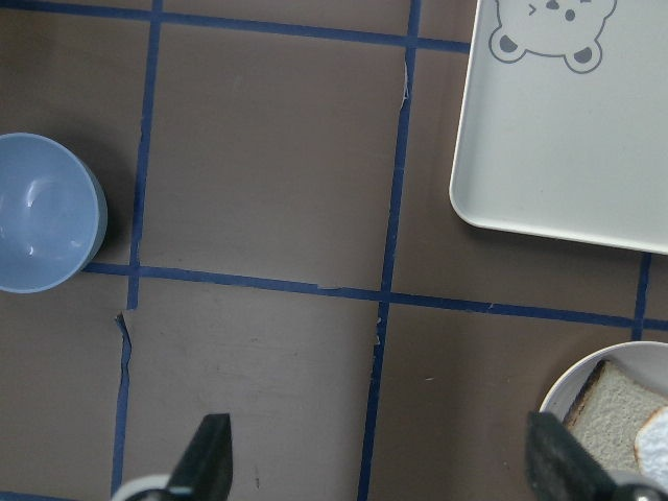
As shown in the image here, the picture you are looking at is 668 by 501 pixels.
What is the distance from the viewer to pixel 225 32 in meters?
0.452

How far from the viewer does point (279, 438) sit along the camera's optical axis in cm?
46.8

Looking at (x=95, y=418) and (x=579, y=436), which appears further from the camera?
(x=95, y=418)

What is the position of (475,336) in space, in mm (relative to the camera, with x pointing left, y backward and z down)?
(-132, -460, 80)

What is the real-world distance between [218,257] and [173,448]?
192mm

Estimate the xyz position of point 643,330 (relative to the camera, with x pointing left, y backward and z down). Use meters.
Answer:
(-0.290, -0.456, 0.074)

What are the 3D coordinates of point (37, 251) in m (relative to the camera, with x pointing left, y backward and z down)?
(0.279, -0.450, -0.001)

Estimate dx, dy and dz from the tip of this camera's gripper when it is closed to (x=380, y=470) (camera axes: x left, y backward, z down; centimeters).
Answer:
(-3.0, -30.7, 15.3)

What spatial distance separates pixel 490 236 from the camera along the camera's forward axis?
456mm

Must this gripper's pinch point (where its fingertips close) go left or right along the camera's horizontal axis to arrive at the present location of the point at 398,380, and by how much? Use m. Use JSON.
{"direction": "right", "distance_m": 0.046}

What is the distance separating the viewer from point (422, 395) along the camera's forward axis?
0.464 meters

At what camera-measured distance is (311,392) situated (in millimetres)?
466

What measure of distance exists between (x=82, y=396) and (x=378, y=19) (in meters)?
0.457

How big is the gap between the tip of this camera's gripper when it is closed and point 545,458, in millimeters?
53

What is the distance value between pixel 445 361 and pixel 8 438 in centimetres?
43.3

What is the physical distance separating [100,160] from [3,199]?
92 millimetres

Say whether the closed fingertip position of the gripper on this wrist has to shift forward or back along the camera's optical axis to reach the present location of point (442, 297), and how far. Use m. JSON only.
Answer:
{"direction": "forward", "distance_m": 0.299}

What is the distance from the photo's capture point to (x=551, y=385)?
46.0 centimetres

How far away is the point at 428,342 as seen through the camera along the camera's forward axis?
46.1 centimetres

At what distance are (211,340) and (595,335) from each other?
0.365m

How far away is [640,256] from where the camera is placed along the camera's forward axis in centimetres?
45.4

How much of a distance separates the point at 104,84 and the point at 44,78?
5.8 centimetres

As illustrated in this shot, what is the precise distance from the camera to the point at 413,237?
0.457 metres
